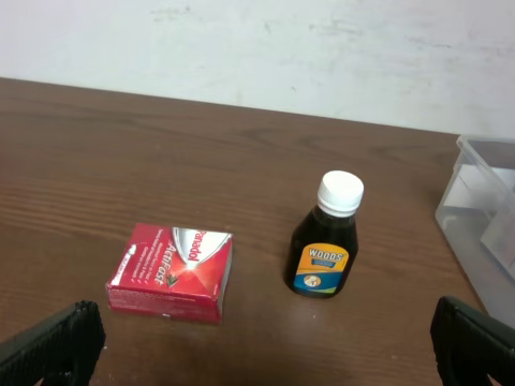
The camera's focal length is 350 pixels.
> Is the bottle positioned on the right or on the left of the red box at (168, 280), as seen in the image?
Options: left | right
right
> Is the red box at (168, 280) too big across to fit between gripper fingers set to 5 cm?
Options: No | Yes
Yes
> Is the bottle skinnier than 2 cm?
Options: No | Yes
No
